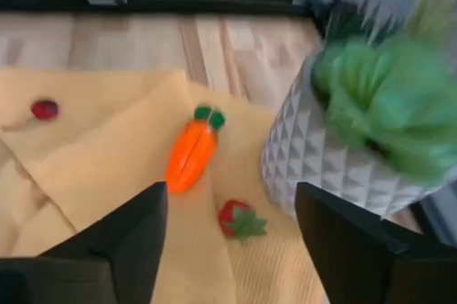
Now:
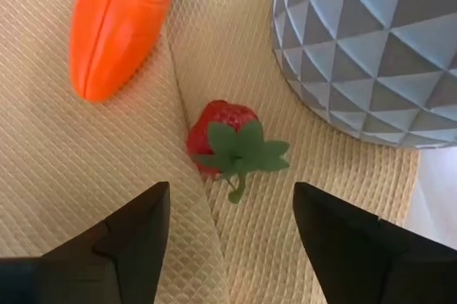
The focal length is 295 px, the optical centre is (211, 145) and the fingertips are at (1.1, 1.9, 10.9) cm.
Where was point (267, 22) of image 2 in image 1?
[257, 164]
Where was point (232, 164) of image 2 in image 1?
[240, 229]
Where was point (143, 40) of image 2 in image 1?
[200, 168]
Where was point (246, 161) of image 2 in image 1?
[247, 227]
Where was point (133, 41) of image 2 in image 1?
[196, 168]
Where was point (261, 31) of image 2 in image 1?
[254, 169]
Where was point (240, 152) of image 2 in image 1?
[245, 223]
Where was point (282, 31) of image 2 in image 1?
[265, 171]
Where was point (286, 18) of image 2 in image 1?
[267, 167]
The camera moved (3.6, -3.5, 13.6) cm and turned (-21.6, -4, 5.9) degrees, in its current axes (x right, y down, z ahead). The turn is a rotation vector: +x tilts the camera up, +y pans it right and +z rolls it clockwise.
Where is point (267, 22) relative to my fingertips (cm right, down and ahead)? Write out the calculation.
Match in image 1: (257, 164)
Lens distortion: small, but the parallax is too slight for a reliable depth
Depth ≈ 15.7 cm
Right of the camera = (x − centre x) × depth ÷ focal length = (267 − 211) × 15.7 ÷ 295 = 3.0 cm
Down from the camera = (y − centre y) × depth ÷ focal length = (22 − 145) × 15.7 ÷ 295 = -6.5 cm
From the fingertips = (right, down, depth) − fingertips = (3.0, -6.5, 15.7) − (1.1, 1.9, 10.9) = (1.9, -8.4, 4.8) cm
Would closing now pinch that exact spot? no
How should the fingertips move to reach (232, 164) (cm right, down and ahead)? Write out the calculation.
Match in image 1: (240, 229)
Lens distortion: small
Without the rotation = (240, 229) rotated by (21.6, 4, -5.9) degrees = (263, 112)
Disparity in y = 112 − 164 = -52 px
Pixels from centre = 112 − 145 = -33 px
Depth = (focal length × move down − pixels from centre × move ahead) ÷ disparity = (295 × (-3.5) − (-33) × 13.6) ÷ (-52) = (-1032.5 − (-448.8)) ÷ (-52) = -583.7 ÷ (-52) = 11.2 cm
Right of the camera = (x − centre x) × depth ÷ focal length = (232 − 211) × 11.2 ÷ 295 = 0.8 cm
Down from the camera = (y − centre y) × depth ÷ focal length = (164 − 145) × 11.2 ÷ 295 = 0.7 cm
From the fingertips = (right, down, depth) − fingertips = (0.8, 0.7, 11.2) − (1.1, 1.9, 10.9) = (-0.3, -1.2, 0.3) cm
Would closing now pinch that exact spot? maybe
